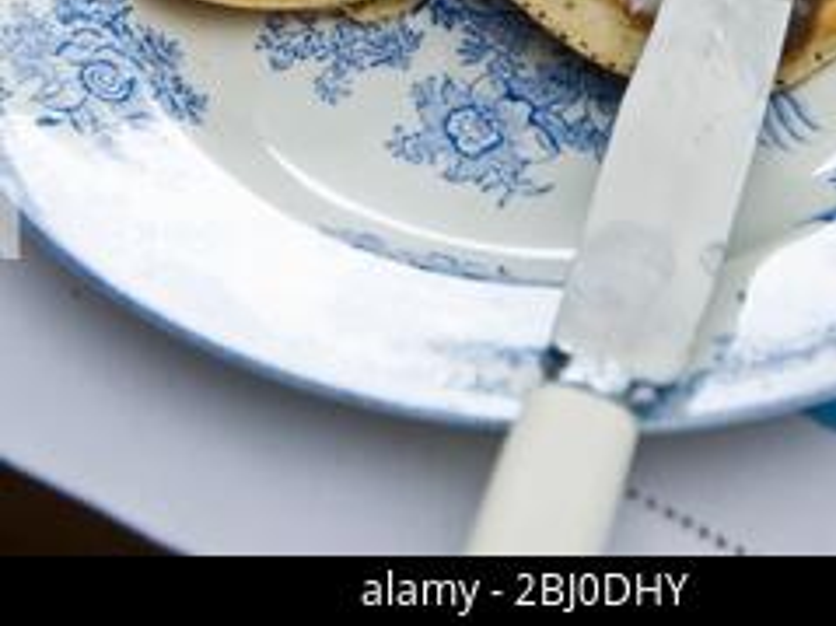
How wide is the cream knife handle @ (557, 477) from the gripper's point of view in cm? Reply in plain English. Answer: The cream knife handle @ (557, 477) measures 2.2 cm across.
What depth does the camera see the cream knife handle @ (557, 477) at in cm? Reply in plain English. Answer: The cream knife handle @ (557, 477) is at a depth of 65.4 cm.
